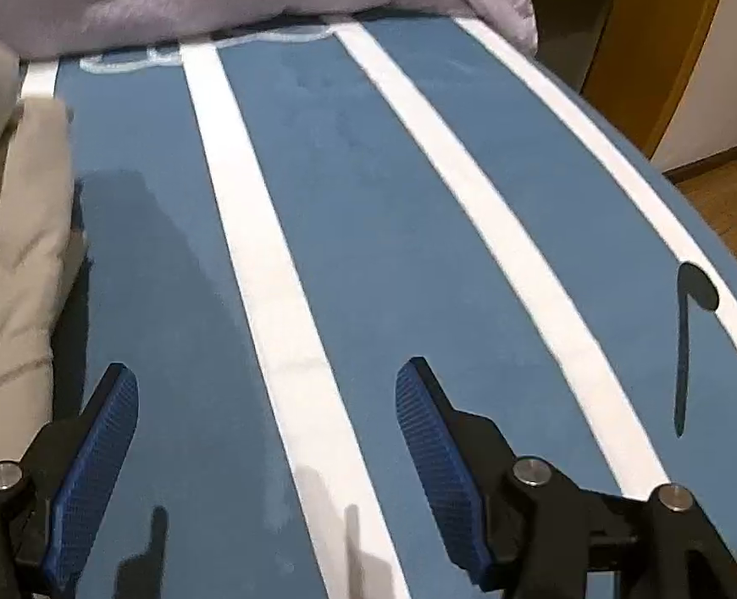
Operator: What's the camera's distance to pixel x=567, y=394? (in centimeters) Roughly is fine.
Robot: 23 cm
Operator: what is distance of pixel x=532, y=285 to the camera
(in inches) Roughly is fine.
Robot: 10 in
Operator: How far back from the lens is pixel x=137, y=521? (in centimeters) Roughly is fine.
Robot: 17 cm
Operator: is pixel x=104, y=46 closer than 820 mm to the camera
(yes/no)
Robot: yes
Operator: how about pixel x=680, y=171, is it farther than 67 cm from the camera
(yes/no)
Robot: yes
